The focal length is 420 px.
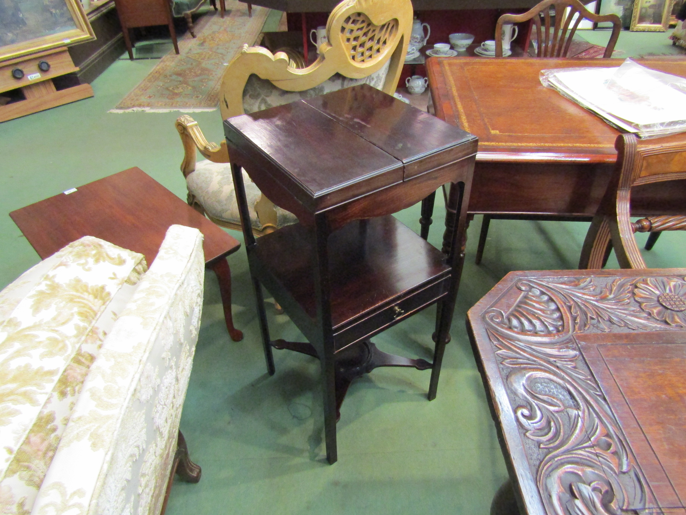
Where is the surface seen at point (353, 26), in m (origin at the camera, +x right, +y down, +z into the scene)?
(0.03, -0.61, 1.12)

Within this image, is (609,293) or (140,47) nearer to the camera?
(609,293)

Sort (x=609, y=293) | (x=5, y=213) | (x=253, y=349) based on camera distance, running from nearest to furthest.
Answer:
(x=609, y=293) → (x=253, y=349) → (x=5, y=213)

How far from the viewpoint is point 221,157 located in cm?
138

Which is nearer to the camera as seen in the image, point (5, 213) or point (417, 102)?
point (5, 213)

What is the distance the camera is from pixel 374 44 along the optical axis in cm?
123

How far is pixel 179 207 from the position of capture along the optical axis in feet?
4.73

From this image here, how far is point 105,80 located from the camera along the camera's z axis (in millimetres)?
3527

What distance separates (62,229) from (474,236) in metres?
1.66

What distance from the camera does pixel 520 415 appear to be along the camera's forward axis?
543 millimetres

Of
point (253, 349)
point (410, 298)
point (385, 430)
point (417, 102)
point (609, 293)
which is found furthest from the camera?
point (417, 102)

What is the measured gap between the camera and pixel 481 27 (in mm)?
3008

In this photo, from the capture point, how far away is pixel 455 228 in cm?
98

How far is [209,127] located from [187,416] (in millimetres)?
2037

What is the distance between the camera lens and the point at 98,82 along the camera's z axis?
3.49 metres

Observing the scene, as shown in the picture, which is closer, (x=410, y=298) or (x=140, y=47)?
(x=410, y=298)

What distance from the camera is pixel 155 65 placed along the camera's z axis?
3738 millimetres

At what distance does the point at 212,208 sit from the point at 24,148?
2004mm

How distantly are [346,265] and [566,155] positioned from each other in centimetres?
61

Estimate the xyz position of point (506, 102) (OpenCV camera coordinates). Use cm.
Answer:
(50, -48, 130)

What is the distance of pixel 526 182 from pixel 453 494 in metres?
0.86

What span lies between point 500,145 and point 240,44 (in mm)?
3686

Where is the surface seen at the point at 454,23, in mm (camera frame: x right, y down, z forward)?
(791, -1656, 2996)
